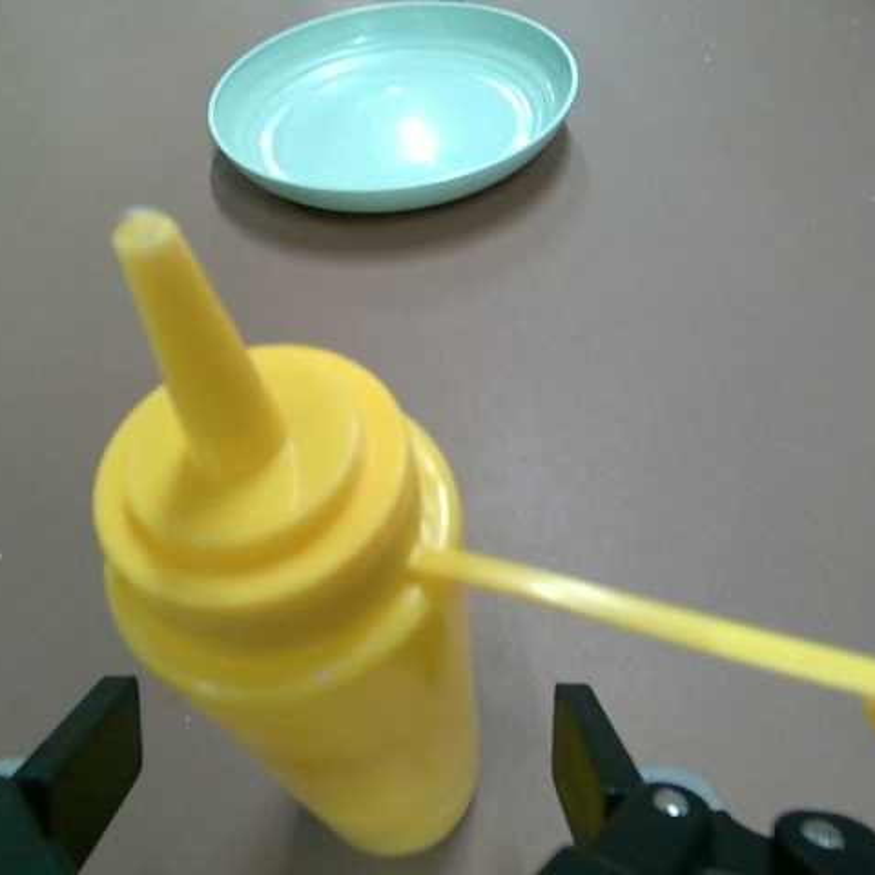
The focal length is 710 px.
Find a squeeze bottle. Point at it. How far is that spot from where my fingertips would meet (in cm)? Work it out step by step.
Where the fingertips would meet: pixel (353, 697), depth ~ 16.4 cm
Squeeze bottle: pixel (290, 604), depth ~ 7.0 cm
Forward = object depth - fingertip depth = 7.0 - 16.4 = -9.4 cm
Right of the fingertips ~ 0.0 cm
Down from the fingertips ~ -4.3 cm
Distance = sqrt(forward**2 + right**2 + down**2) = sqrt((-9.4)**2 + 0.0**2 + (-4.3)**2) = 10.3 cm
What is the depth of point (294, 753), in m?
0.095
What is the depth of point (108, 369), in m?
0.306
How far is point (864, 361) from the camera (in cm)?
26.7
